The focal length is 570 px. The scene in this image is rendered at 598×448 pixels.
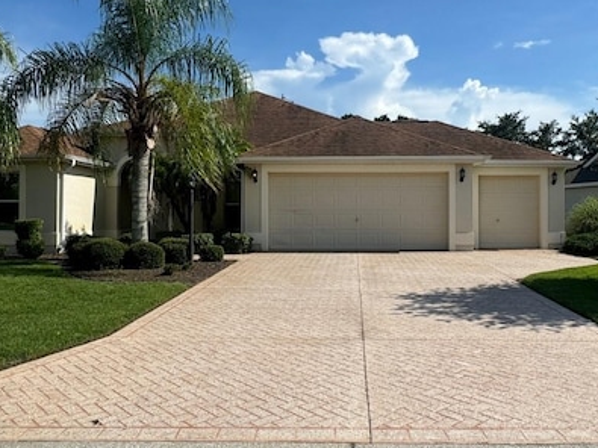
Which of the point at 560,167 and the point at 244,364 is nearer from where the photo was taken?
the point at 244,364

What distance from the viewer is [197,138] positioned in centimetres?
1268

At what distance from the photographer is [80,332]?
7.14 m

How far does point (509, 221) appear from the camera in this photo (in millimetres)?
18858

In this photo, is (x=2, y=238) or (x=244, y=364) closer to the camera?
(x=244, y=364)

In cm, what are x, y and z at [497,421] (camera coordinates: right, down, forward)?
(152, 150, 429)

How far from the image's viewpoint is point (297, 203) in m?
17.9

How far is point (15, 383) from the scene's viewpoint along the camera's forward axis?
5295 mm

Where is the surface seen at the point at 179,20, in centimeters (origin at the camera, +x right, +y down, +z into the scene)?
(-279, -478, 1324)

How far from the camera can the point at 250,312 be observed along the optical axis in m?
8.47

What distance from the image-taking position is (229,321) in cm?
786

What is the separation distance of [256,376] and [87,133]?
1006 cm

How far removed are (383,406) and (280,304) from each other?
4481 millimetres

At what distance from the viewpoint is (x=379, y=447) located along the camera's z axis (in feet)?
12.9

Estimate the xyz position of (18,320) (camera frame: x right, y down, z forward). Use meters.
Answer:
(-3.70, 1.27, 7.78)

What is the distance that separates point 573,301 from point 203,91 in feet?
29.6

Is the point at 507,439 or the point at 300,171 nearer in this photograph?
the point at 507,439

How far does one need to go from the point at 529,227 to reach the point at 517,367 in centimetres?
1440

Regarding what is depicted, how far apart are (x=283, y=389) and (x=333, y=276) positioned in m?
7.20

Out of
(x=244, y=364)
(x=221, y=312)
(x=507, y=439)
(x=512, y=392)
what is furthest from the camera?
(x=221, y=312)

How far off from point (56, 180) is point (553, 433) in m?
16.0

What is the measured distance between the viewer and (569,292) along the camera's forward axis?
9.63m

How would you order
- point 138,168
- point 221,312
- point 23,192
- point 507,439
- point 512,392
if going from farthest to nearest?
point 23,192 → point 138,168 → point 221,312 → point 512,392 → point 507,439
